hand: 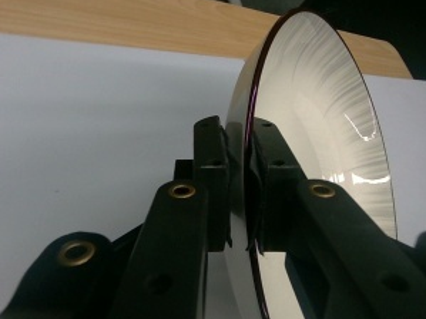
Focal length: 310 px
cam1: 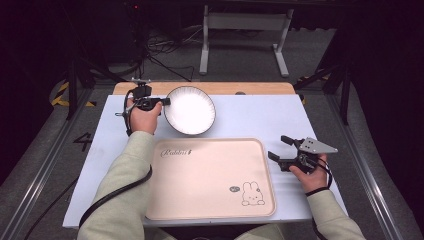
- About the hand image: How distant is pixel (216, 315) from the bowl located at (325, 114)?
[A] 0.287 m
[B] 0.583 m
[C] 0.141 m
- C
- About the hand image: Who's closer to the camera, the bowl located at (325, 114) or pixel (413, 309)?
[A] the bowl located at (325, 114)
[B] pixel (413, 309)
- B
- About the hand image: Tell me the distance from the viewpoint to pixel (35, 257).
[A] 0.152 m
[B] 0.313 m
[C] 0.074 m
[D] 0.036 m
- A
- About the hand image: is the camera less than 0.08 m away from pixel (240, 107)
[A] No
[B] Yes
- A
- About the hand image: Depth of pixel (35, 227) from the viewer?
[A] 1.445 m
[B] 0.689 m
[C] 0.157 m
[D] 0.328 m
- C
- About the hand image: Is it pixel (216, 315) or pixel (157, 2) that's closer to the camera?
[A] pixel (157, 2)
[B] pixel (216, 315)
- B
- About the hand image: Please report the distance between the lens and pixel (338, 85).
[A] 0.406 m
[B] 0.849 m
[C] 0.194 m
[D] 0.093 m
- C
